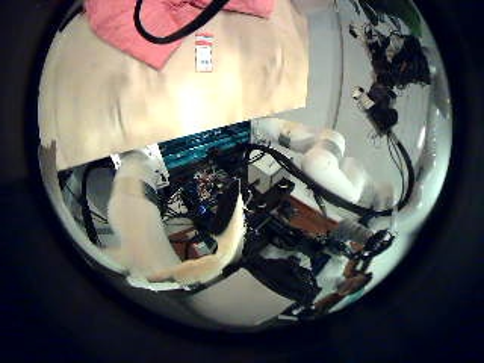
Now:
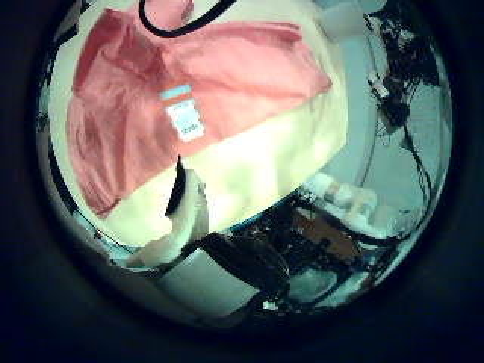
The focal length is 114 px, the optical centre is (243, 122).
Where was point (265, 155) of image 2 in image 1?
[210, 53]
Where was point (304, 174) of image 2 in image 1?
[255, 108]
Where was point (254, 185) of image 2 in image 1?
[193, 83]
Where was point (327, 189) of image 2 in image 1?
[281, 129]
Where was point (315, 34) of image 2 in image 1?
out of view
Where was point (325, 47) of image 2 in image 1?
[290, 11]
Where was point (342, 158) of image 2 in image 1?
hidden
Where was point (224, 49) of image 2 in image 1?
out of view
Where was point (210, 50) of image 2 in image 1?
out of view
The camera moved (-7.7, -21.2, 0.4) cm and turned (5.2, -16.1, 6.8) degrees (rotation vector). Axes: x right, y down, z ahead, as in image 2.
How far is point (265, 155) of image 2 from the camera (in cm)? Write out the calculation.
In image 1: (210, 53)
Lens distortion: too large to triangulate
Depth ~ 26.5 cm
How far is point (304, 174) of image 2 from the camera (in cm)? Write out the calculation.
In image 1: (255, 108)
Lens distortion: too large to triangulate
Depth ~ 35.8 cm
